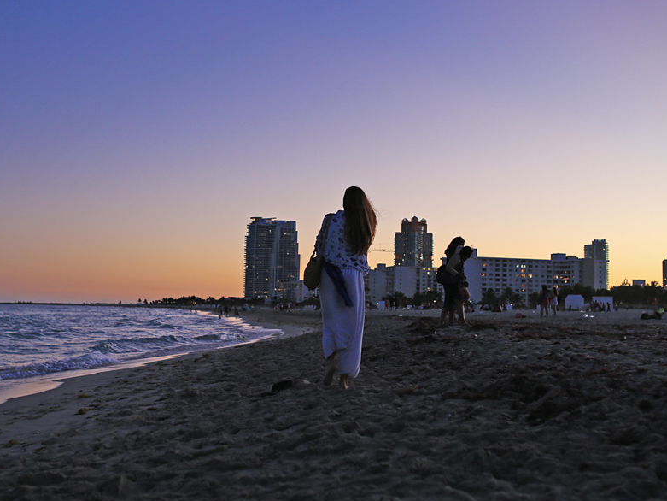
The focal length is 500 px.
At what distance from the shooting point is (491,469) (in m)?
2.74

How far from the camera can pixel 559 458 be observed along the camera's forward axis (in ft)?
9.13

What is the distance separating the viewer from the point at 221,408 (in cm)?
494

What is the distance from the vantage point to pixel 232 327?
129ft

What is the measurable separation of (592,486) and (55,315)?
68.4m

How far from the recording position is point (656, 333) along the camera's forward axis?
12440 mm

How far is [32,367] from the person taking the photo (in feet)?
35.0

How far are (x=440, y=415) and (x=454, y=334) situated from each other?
596 cm

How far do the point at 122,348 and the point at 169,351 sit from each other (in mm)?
2290

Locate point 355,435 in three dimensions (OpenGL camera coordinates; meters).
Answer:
(0.15, -1.26, -3.42)

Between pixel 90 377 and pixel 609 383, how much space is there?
8542mm

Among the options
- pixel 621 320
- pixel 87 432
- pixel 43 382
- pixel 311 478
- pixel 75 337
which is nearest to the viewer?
pixel 311 478

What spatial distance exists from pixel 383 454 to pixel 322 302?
1.96 meters

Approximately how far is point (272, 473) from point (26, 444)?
267 centimetres

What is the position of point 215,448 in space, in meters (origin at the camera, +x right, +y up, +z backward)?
(-0.83, -1.39, -3.51)

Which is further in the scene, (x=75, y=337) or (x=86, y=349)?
(x=75, y=337)

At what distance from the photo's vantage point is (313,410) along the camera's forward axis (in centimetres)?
424

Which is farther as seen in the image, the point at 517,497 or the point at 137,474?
the point at 137,474

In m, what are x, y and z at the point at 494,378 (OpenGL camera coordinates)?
(1.56, -1.24, -4.90)

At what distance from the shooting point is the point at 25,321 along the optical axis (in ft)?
112

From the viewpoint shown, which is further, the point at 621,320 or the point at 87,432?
the point at 621,320

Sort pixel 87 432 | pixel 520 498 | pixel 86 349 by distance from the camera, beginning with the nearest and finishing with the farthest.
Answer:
1. pixel 520 498
2. pixel 87 432
3. pixel 86 349

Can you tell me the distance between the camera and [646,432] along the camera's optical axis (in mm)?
2977
